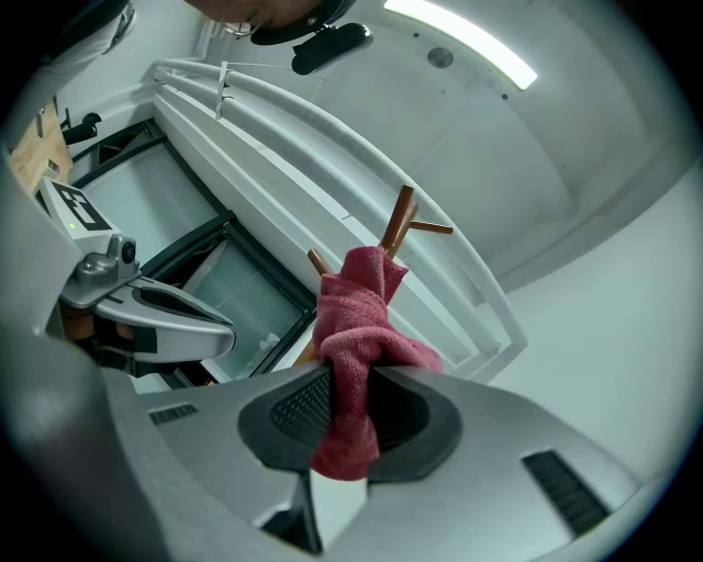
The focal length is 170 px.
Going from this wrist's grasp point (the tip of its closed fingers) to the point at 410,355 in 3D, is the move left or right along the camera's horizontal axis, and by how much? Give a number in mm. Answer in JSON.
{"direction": "right", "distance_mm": 41}

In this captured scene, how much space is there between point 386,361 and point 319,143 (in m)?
0.948

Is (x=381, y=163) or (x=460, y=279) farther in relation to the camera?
(x=460, y=279)

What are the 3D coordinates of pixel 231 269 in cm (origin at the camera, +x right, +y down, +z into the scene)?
(-84.9, -6.8, 99.7)

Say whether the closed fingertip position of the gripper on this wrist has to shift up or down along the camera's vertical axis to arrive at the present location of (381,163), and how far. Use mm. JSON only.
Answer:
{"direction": "up", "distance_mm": 552}

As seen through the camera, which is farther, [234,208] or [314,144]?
[234,208]

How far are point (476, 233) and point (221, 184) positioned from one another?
2.032 m

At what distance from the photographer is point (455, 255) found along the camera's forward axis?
2.093 feet

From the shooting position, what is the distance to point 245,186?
0.819 meters

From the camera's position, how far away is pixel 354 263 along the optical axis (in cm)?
11.4

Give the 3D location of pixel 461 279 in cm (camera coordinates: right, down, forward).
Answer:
(62.1, 0.0, 84.8)

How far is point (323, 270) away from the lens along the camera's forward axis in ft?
0.645

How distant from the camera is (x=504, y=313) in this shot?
63.8 centimetres

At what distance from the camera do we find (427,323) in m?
0.997

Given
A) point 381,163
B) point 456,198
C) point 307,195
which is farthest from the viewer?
point 456,198

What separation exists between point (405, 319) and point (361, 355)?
1.035m

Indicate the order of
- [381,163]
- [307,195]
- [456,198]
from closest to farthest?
[381,163] < [307,195] < [456,198]

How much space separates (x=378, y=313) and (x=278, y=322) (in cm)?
107.6

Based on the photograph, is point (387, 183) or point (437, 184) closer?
point (387, 183)

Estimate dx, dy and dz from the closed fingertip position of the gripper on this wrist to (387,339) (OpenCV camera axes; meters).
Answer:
(0.027, -0.018, -0.015)

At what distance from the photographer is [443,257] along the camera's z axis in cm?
79.7

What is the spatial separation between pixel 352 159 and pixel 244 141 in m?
0.745

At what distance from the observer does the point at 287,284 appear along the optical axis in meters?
1.003

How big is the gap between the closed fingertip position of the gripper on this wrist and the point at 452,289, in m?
0.854

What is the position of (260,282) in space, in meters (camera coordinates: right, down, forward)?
(-0.637, 0.023, 1.053)

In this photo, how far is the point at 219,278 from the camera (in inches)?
37.32

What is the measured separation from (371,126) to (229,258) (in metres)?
1.514
